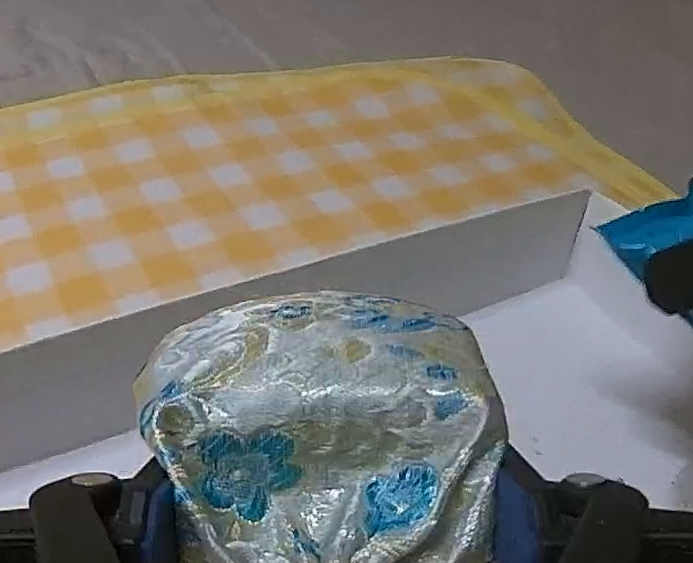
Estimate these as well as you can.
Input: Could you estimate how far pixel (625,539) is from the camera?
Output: Pixel (625,539) has a depth from the camera of 8.5 centimetres.
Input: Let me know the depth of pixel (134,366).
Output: Pixel (134,366) is at a depth of 23.9 centimetres.
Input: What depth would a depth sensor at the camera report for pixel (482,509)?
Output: From the lens, pixel (482,509) is about 12.4 centimetres away.
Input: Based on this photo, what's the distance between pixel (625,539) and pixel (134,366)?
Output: From pixel (625,539) to pixel (134,366) it is 18.7 centimetres.
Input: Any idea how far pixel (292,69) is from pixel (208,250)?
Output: Straight-line distance, pixel (292,69) to pixel (208,250): 21.0 centimetres.
